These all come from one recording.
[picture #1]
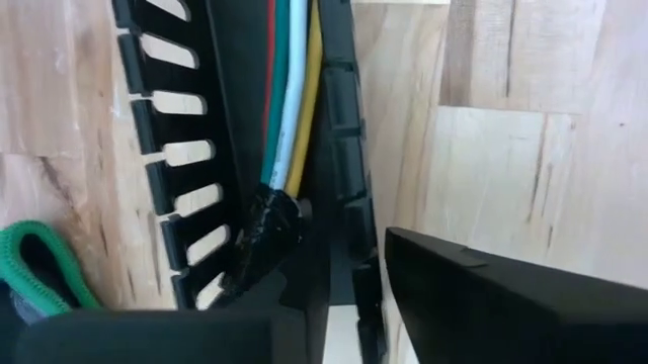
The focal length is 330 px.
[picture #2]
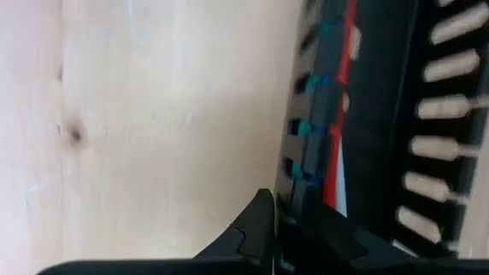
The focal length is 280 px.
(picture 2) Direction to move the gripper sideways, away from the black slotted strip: left.
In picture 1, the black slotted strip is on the left.
